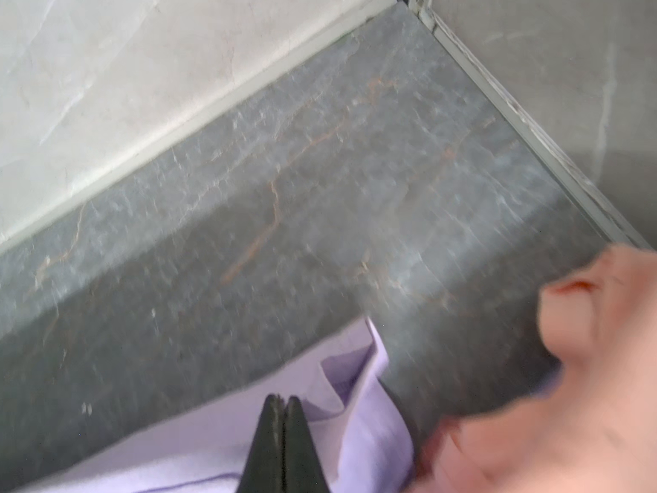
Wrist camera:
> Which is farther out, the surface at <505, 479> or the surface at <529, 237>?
The surface at <529, 237>.
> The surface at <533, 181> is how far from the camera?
10.6 inches.
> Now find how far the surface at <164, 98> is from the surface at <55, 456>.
14.3 inches.
